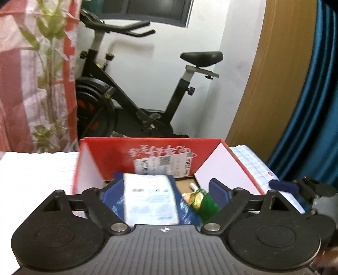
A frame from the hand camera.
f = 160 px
Operator: What's the distance to the blue packet at x=148, y=201 from the camera position?
Robot: 10.4 in
Operator: What's the distance to the spot at x=245, y=96 from the camera position?
Robot: 24.5 in
Operator: What's the distance to the spot at x=265, y=116 from the camera position?
Robot: 24.7 in
Operator: What's the distance to the spot at x=215, y=88 from the camera position?
Robot: 40.9 in
Operator: What's the distance to the spot at x=173, y=184 from the camera position?
Robot: 12.3 in
